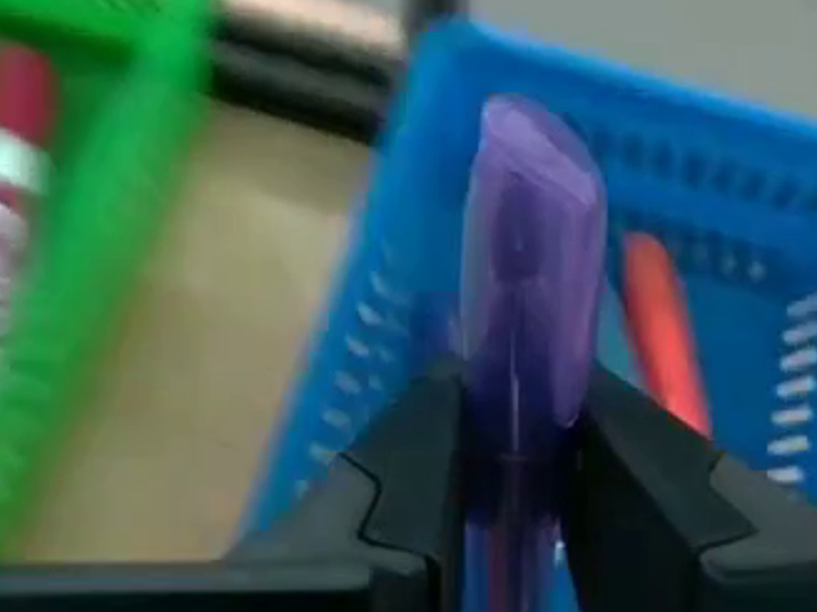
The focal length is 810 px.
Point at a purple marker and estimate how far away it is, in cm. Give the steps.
Location: (534, 202)
Edges: (466, 396), (578, 404)
Apparent size = sqrt((578 - 466)**2 + (404 - 396)**2) = 112 px
Real size ~ 1.2 cm
Depth = focal length * real size / apparent size = 810 * 1.2 / 112 = 8.7 cm
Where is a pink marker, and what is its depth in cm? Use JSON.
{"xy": [3, 165], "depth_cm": 19.3}
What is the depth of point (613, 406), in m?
0.088
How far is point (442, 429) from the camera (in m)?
0.080
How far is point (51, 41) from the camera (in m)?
0.216
